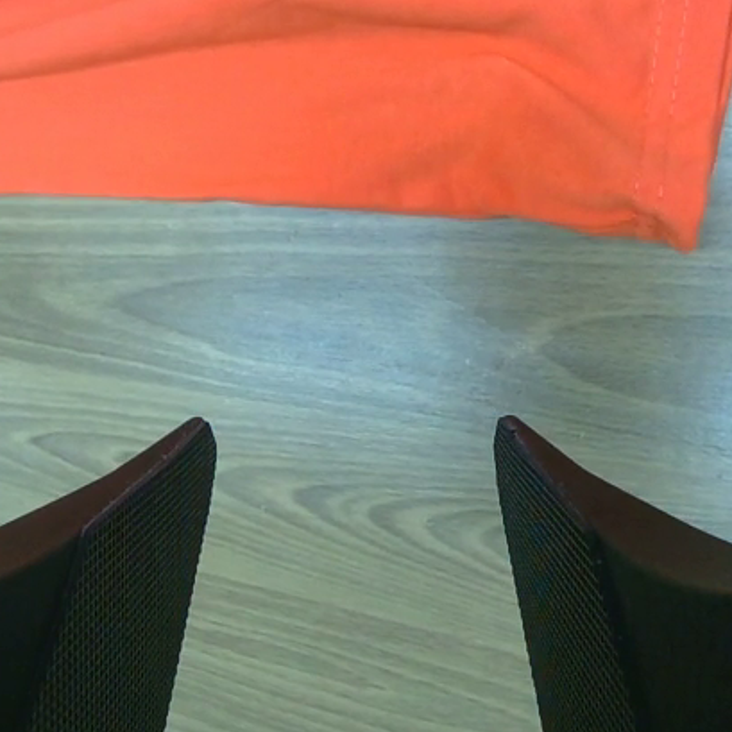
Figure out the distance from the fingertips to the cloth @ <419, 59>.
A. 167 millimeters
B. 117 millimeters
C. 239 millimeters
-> B
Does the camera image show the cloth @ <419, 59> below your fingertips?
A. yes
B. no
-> B
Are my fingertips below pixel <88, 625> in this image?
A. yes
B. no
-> B
